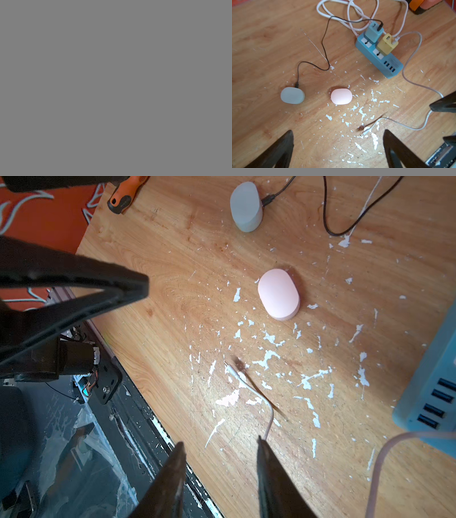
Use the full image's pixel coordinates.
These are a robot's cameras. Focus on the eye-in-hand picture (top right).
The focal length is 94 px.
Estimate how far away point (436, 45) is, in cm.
33.6
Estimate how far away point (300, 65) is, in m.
0.296
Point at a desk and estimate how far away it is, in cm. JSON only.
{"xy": [245, 58], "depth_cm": 29.3}
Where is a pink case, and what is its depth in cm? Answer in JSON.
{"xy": [341, 96], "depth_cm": 25.5}
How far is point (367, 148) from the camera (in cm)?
25.2
